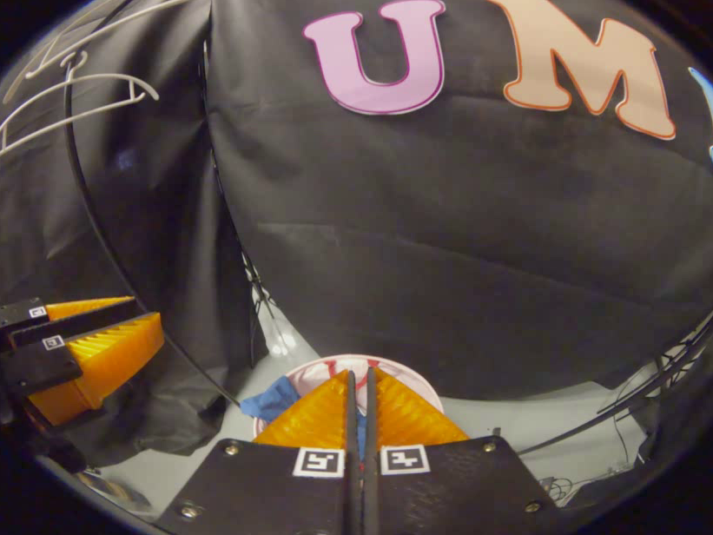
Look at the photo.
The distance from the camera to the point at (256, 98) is 48 cm.
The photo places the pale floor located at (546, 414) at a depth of 58 cm.
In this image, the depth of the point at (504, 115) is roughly 33 cm.
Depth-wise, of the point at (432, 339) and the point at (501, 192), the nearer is the point at (501, 192).
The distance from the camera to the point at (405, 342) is 72 cm.
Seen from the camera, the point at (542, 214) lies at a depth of 40 cm.
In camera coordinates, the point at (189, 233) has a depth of 61 cm.
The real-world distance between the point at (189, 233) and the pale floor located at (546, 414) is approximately 118 cm.
